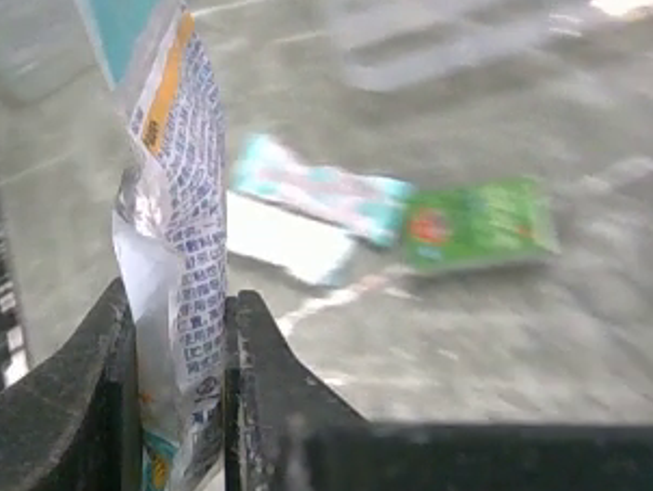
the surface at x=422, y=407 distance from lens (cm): 38
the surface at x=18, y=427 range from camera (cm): 8
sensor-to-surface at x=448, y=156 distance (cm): 40
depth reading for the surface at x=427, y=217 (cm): 38
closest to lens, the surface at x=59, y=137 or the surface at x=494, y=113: surface at x=494, y=113
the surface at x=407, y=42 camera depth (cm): 42
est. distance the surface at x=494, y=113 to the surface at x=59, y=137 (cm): 24
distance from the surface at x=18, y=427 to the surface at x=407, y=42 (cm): 37
